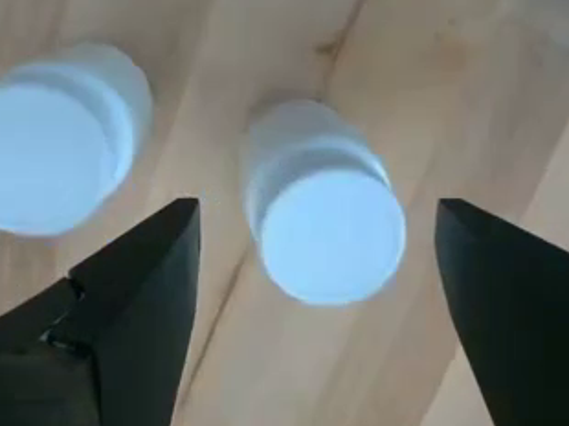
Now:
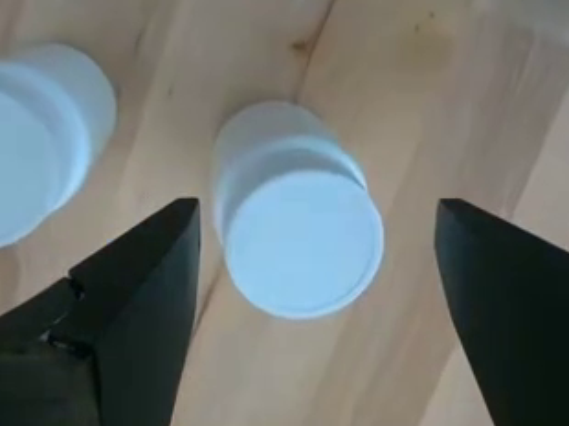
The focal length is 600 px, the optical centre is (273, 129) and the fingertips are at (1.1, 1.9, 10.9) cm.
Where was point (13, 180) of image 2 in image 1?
[68, 172]
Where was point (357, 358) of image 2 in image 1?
[374, 345]
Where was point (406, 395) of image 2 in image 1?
[417, 382]
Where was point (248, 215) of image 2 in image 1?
[280, 209]
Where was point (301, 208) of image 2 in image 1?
[329, 203]
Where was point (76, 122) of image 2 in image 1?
[122, 118]
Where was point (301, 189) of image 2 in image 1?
[329, 185]
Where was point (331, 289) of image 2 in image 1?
[358, 278]
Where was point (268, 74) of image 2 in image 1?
[296, 75]
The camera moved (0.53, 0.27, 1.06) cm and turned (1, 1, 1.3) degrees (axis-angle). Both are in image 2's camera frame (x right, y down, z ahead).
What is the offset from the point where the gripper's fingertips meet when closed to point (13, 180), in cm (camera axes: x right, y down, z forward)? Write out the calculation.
In image 1: (68, 172)
Lens distortion: small
Without the rotation = (68, 172) rotated by (-1, -1, -1.3) degrees = (57, 188)
Shift in x = 57 - 13 = 44 px
Pixels from centre = 57 - 273 = -216 px
Depth = (focal length * move right - pixels from centre * move ahead) / shift = (600 * 0.53 - (-216) * 1.06) / 44 = (318 - (-228.96)) / 44 = 546.96 / 44 = 12.4 cm
Right of the camera = (x - centre x) * depth / focal length = (13 - 273) * 12.4 / 600 = -5.4 cm
Down from the camera = (y - centre y) * depth / focal length = (180 - 129) * 12.4 / 600 = 1.1 cm
Offset = (right, down, depth) - fingertips = (-5.4, 1.1, 12.4) - (1.1, 1.9, 10.9) = (-6.5, -0.8, 1.5) cm
Would the fingertips close on that exact spot? no
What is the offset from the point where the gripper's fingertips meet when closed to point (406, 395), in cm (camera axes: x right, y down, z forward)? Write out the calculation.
In image 1: (417, 382)
Lens distortion: small
Without the rotation = (417, 382) rotated by (-1, -1, -1.3) degrees = (413, 390)
Shift in x = 413 - 406 = 7 px, too small to triangulate
Estimated depth ≈ 22.1 cm
Right of the camera = (x - centre x) * depth / focal length = (406 - 273) * 22.1 / 600 = 4.9 cm
Down from the camera = (y - centre y) * depth / focal length = (395 - 129) * 22.1 / 600 = 9.8 cm
Offset = (right, down, depth) - fingertips = (4.9, 9.8, 22.1) - (1.1, 1.9, 10.9) = (3.8, 7.9, 11.2) cm
Would the fingertips close on that exact spot? no
